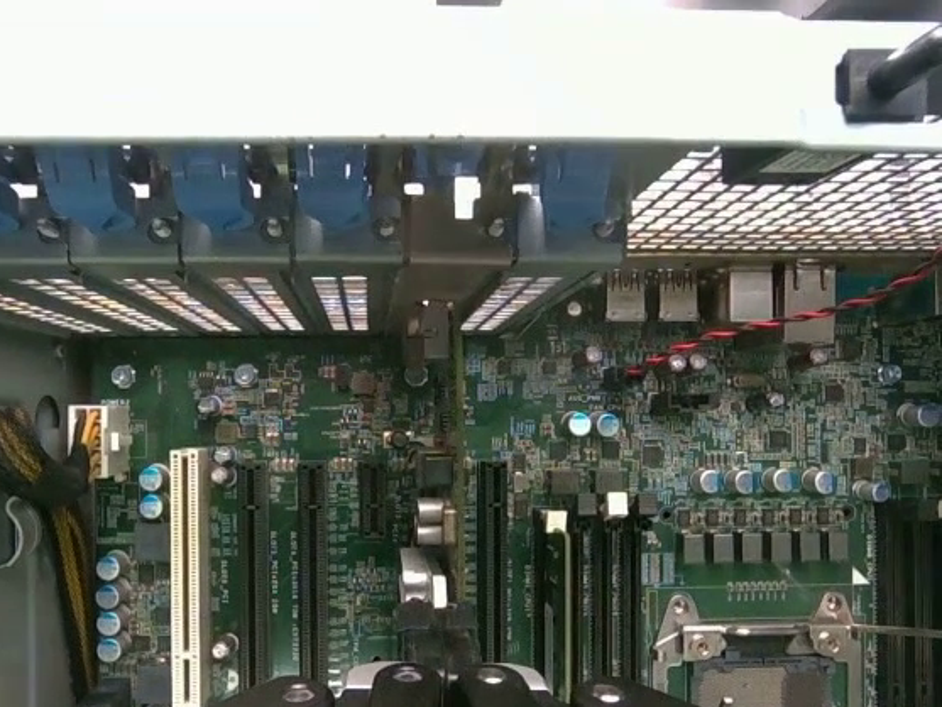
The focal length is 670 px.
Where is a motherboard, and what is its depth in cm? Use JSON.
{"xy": [680, 528], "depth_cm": 23.2}
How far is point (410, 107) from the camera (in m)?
0.08
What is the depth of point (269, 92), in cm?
8.0
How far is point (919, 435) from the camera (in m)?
0.24
